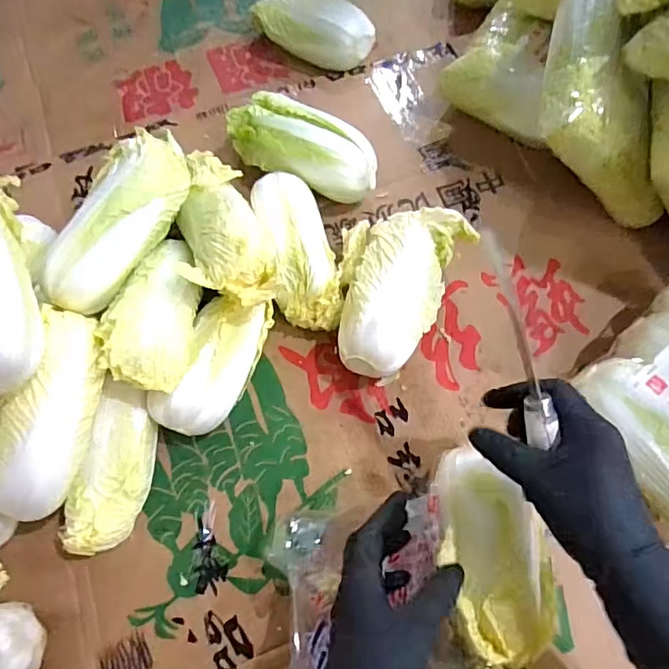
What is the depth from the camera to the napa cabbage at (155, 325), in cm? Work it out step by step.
Opposite edges: (169, 239), (142, 389)
True span parallel to the image plane ≈ 12.6 cm
Apparent span = sqrt((169 - 142)^2 + (389 - 239)^2) = 152 px
Focal length ≈ 520 px
Distance = focal length * true span / apparent span = 520 * 12.6 / 152 = 43.1 cm
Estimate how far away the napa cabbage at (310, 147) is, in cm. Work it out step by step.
Opposite edges: (226, 113), (376, 176)
True span parallel to the image plane ≈ 16.9 cm
Apparent span = sqrt((376 - 226)^2 + (176 - 113)^2) = 163 px
Distance = focal length * true span / apparent span = 520 * 16.9 / 163 = 53.9 cm
